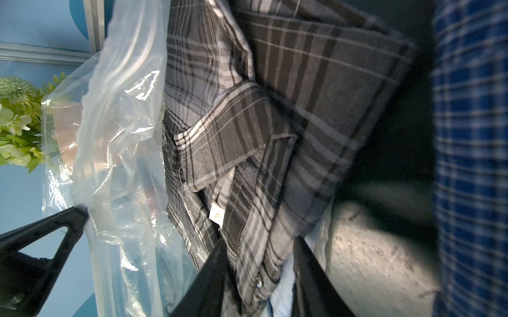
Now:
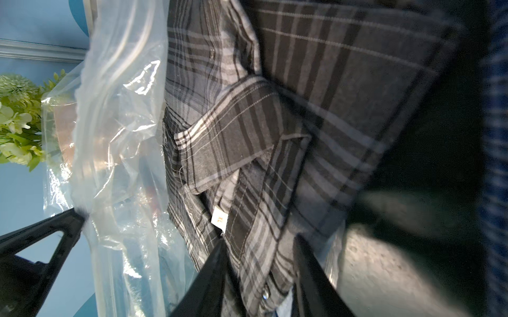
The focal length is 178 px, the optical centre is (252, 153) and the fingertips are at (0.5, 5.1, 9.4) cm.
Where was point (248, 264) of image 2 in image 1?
[243, 255]
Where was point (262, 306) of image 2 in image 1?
[256, 295]
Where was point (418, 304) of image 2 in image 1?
[394, 285]
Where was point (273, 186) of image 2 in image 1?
[265, 182]
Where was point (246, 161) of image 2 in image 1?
[241, 159]
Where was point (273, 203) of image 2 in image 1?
[265, 197]
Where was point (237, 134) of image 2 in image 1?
[233, 135]
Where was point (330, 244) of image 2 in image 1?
[316, 233]
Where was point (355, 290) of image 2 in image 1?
[341, 277]
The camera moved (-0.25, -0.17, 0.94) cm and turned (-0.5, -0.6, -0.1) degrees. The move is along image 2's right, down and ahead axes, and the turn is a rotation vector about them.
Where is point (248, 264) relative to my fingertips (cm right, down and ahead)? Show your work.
In image 1: (243, 255)
Lens distortion: small
With the camera's turn undone = (243, 255) rotated by (0.5, 0.6, 0.1) degrees = (245, 253)
Shift in y = 253 - 264 = -11 px
Pixels from centre = 253 - 153 = 100 px
Depth = (focal length * move down - pixels from centre * move ahead) / shift = (178 * (-0.17) - 100 * 0.94) / (-11) = (-30.26 - 94) / (-11) = -124.26 / (-11) = 11.3 cm
Right of the camera ~ -0.2 cm
Down from the camera ~ 6.5 cm
From the fingertips = (right, down, depth) - fingertips = (-0.2, 6.5, 11.3) - (0.5, 5.1, 9.4) = (-0.7, 1.4, 1.9) cm
Between the fingers? no
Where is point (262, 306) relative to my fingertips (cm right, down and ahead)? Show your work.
In image 1: (256, 295)
Lens distortion: small
With the camera's turn undone = (256, 295) rotated by (0.5, 0.6, 0.1) degrees = (258, 293)
Shift in y = 293 - 306 = -13 px
Pixels from centre = 293 - 153 = 140 px
Depth = (focal length * move down - pixels from centre * move ahead) / shift = (178 * (-0.17) - 140 * 0.94) / (-13) = (-30.26 - 131.6) / (-13) = -161.86 / (-13) = 12.5 cm
Right of the camera ~ 0.7 cm
Down from the camera ~ 10.0 cm
From the fingertips = (right, down, depth) - fingertips = (0.7, 10.0, 12.5) - (0.5, 5.1, 9.4) = (0.2, 4.9, 3.1) cm
Between the fingers? no
